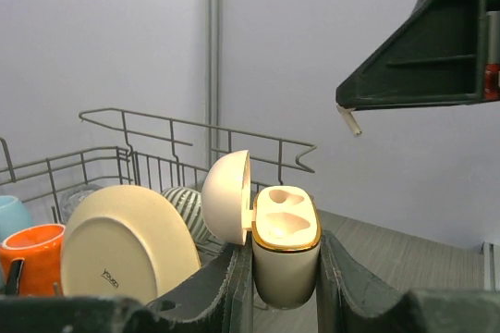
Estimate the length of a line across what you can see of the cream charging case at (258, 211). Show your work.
Actual size ≈ 5.2 cm
Endpoints: (219, 160), (314, 285)
Size in the image = √((314 − 219)² + (285 − 160)²) = 157 px
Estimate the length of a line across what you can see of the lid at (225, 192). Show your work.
Actual size ≈ 3.0 cm
Endpoints: (224, 155), (228, 241)
Size in the image = √((228 − 224)² + (241 − 155)²) = 86 px
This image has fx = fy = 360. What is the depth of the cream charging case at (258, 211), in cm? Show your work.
Depth = focal length × actual size / size in the image = 360 × 5.2 / 157 = 11.9 cm
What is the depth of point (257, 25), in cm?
86.6
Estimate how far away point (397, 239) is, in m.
0.778
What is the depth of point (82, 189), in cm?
56.2
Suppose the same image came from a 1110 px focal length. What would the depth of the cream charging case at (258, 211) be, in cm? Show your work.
Depth = focal length × actual size / size in the image = 1110 × 5.2 / 157 = 36.8 cm
